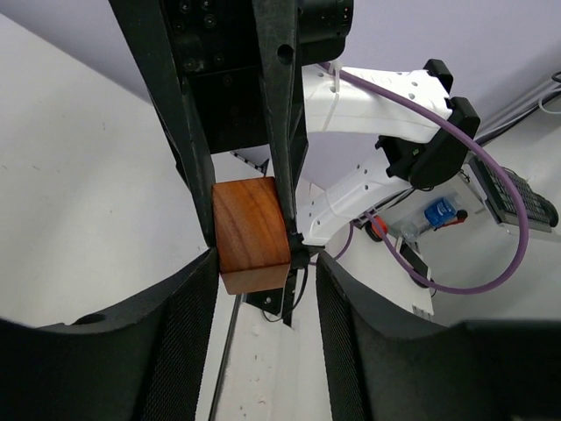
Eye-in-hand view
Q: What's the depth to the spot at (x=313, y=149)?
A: about 827 mm
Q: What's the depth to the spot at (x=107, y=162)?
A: about 594 mm
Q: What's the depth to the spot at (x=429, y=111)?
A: about 341 mm
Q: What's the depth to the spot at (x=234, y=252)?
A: about 142 mm
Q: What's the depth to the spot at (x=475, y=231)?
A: about 1209 mm
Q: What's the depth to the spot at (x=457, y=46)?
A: about 654 mm
